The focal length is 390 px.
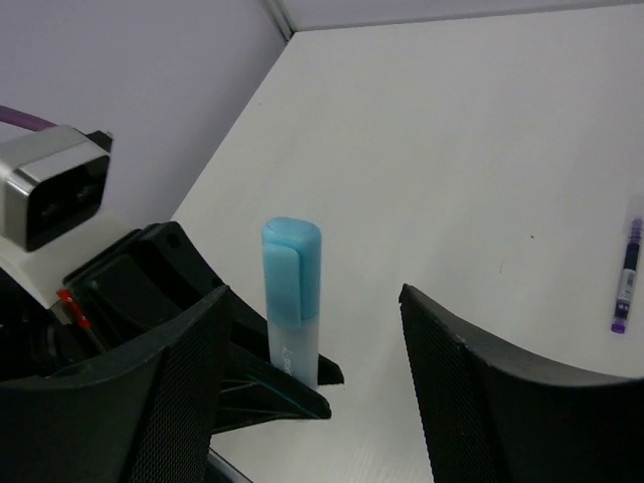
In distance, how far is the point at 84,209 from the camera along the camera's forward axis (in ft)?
0.59

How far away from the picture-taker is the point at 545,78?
49.6 cm

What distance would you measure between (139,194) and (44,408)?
698 millimetres

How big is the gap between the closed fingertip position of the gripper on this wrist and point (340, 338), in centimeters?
30.3

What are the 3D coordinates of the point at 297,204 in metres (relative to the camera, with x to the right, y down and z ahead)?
(-0.033, -0.054, 0.566)

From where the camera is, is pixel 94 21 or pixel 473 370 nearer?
pixel 473 370

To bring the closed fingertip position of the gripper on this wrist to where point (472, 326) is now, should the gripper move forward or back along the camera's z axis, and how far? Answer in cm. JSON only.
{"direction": "back", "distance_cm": 4.5}

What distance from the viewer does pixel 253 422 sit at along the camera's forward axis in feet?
0.64

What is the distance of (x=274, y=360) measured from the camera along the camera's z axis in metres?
0.18

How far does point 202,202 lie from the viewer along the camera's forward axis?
65.9 centimetres

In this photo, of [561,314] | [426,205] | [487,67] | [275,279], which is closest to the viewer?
[275,279]

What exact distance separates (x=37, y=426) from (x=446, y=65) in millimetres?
643

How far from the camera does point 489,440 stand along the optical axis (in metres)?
0.07

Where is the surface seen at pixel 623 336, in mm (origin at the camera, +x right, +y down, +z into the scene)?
(259, 80, 332)

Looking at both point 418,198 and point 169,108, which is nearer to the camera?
point 418,198

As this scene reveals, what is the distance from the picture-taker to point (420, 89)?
1.903ft

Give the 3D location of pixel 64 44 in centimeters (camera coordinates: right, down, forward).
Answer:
(-35.3, -27.4, 53.9)

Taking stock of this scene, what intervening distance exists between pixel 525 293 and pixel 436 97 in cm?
31.4

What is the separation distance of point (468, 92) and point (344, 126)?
0.597 feet

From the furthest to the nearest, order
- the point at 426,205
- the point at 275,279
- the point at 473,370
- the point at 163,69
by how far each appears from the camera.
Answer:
the point at 163,69, the point at 426,205, the point at 275,279, the point at 473,370

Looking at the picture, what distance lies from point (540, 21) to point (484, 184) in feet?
0.94

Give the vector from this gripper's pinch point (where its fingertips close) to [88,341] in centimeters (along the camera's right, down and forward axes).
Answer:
(-10.3, 2.4, 2.8)

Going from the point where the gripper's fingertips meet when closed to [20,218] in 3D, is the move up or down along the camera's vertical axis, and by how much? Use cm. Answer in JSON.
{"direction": "up", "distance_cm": 3.0}

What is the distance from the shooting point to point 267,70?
2.760ft

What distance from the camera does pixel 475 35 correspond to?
588mm

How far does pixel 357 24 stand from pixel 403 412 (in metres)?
0.69

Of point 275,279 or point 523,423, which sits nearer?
point 523,423
